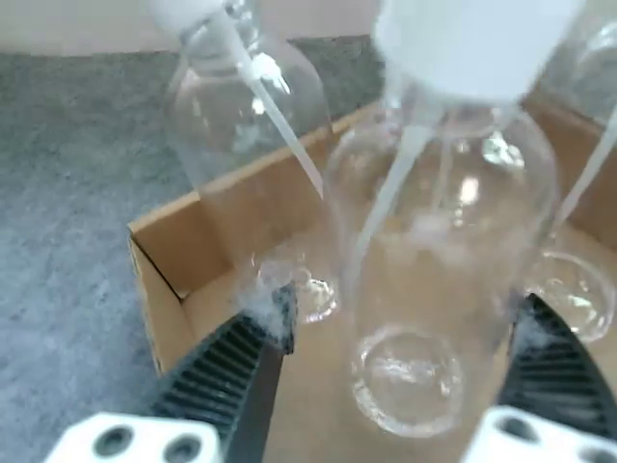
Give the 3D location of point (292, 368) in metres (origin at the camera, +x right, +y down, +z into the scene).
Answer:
(-0.005, 0.048, 0.150)

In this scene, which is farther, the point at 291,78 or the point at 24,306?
the point at 24,306

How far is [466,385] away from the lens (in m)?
0.135

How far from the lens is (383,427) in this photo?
0.133m

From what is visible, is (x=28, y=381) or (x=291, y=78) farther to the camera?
(x=28, y=381)

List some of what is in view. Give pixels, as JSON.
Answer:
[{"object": "capped bottle", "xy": [442, 252]}]

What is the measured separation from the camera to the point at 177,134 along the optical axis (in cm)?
10.6

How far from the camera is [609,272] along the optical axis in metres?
0.150

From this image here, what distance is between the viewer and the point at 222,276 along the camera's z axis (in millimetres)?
181

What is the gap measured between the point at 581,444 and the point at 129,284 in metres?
0.175

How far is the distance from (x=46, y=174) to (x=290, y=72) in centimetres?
21.7

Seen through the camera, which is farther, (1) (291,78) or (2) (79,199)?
(2) (79,199)

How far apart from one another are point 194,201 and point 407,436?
10.4 cm

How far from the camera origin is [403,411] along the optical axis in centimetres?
13.5

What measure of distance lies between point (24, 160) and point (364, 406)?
0.257m

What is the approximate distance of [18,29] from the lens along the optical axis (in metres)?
0.361

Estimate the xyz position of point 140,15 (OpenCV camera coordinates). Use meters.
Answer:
(-0.125, -0.159, 0.325)

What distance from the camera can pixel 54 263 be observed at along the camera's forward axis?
0.208 m
